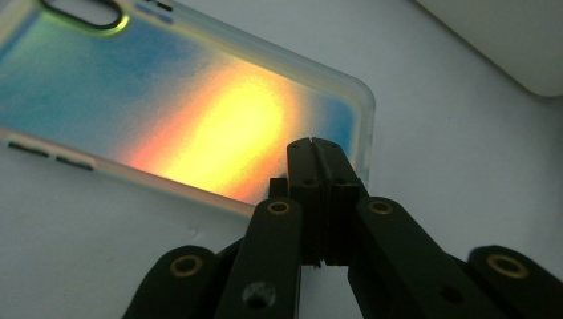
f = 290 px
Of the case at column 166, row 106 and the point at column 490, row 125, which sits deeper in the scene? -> The point at column 490, row 125
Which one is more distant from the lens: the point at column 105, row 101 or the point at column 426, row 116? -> The point at column 426, row 116
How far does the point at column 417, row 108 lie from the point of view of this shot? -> 14.8 cm
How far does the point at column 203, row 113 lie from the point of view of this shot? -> 11.4 cm
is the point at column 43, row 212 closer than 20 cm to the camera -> Yep
